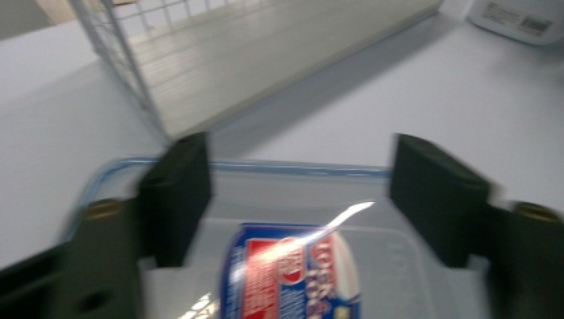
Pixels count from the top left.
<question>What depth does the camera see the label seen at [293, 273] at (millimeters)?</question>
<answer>It's about 122 millimeters away.</answer>
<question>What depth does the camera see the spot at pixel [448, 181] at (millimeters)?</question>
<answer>It's about 78 millimeters away.</answer>
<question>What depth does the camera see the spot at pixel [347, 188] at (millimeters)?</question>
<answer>It's about 223 millimeters away.</answer>
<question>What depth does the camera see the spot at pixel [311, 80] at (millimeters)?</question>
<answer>It's about 297 millimeters away.</answer>
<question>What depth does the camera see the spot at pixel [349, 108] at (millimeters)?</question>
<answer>It's about 275 millimeters away.</answer>
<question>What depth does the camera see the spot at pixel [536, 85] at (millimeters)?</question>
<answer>It's about 309 millimeters away.</answer>
